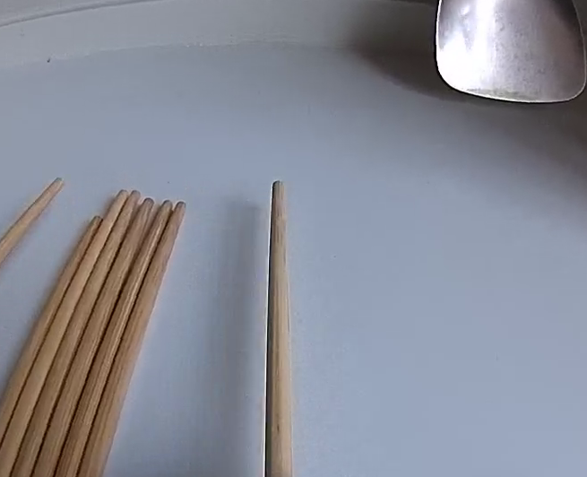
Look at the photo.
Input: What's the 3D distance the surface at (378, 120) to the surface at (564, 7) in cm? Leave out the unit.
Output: 13.9
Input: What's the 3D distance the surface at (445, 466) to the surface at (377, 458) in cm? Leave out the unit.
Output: 2.0
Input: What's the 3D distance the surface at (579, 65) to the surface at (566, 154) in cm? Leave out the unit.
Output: 6.7
